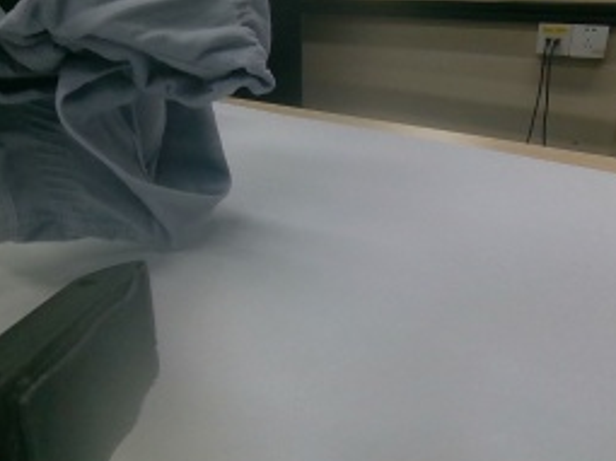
### If I'm looking through this camera, how far away is the spot at 508,380?
The depth is 203 millimetres.

### What's the 3D distance the spot at 566,160 to the spot at 165,317?
I'd say 394 millimetres.

### Looking at this photo, what's the depth of the spot at 308,83?
That's 1905 millimetres.

### Report the depth value at the spot at 97,162.
The spot at 97,162 sits about 272 millimetres away.

### Estimate the distance that separates the spot at 436,339 and the spot at 97,162.
It comes to 186 millimetres.

### Tell me: the spot at 576,440 or the spot at 436,339, which is nearer the camera?
the spot at 576,440

### Can you tell how far the spot at 165,317 is from the camera?
About 259 millimetres.

### What's the camera's distance to the spot at 566,160?
That's 475 millimetres.

